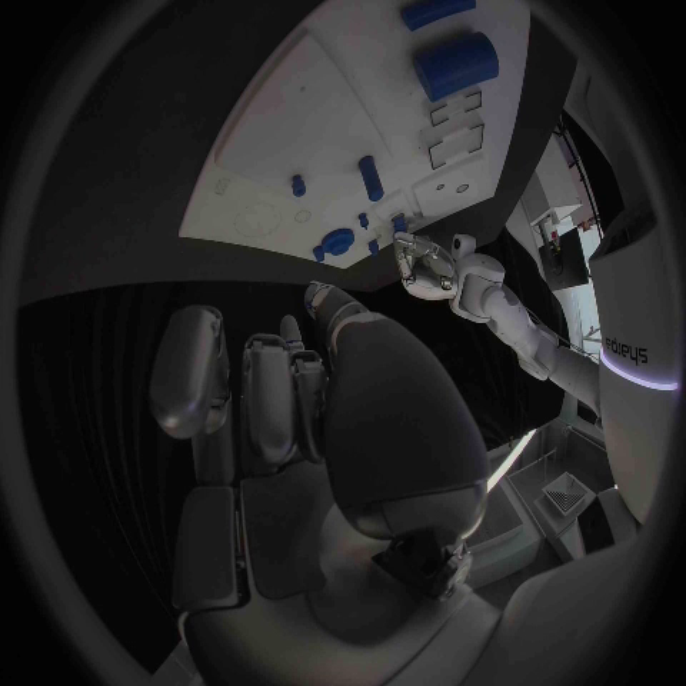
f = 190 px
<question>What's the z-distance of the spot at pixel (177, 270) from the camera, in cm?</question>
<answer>About 24cm.</answer>
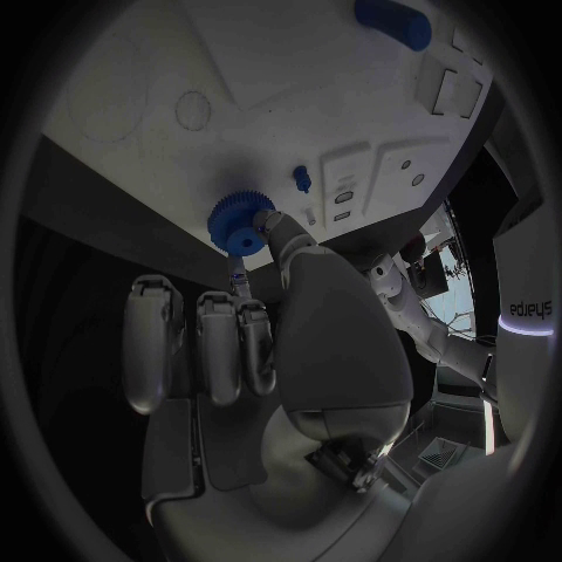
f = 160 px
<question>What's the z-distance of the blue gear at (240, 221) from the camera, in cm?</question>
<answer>About 15cm.</answer>
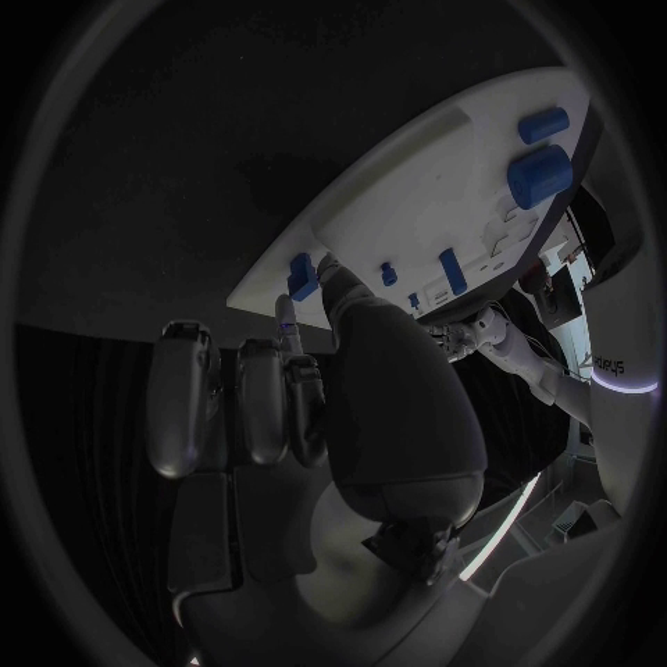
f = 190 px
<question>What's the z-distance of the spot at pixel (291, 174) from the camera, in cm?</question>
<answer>About 9cm.</answer>
